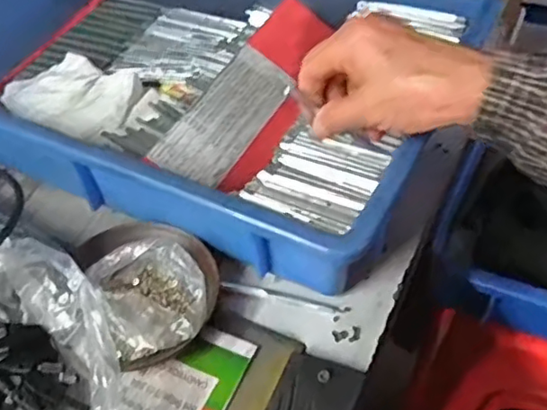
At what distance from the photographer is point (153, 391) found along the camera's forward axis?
358 millimetres

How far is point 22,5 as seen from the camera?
598 mm

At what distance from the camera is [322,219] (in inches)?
16.18

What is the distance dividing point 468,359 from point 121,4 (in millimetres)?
514

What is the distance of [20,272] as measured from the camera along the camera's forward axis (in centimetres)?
36.7

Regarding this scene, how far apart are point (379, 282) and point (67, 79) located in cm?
34.7

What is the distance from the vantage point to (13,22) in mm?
589

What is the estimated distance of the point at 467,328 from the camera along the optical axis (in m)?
0.55

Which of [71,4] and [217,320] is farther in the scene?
[71,4]

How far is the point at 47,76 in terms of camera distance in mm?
563

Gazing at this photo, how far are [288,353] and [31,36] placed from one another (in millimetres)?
433

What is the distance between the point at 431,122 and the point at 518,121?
0.05 meters

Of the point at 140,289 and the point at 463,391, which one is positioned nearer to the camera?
the point at 140,289

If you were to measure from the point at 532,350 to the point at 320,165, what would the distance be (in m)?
0.26

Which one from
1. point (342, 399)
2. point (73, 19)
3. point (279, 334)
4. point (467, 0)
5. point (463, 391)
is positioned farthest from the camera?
point (73, 19)

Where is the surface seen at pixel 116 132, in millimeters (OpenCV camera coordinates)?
(-134, -60, 508)

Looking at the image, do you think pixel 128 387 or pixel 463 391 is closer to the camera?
pixel 128 387

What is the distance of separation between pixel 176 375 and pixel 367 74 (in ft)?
0.71

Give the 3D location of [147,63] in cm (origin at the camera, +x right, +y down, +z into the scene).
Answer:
(-12.2, -13.4, 58.6)

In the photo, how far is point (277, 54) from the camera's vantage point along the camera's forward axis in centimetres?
52.8

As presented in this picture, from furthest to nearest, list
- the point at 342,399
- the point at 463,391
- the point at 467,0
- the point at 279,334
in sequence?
the point at 463,391, the point at 467,0, the point at 279,334, the point at 342,399

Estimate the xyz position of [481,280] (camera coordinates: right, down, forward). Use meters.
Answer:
(0.165, 0.062, 0.476)

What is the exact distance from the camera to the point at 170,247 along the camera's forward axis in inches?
15.24
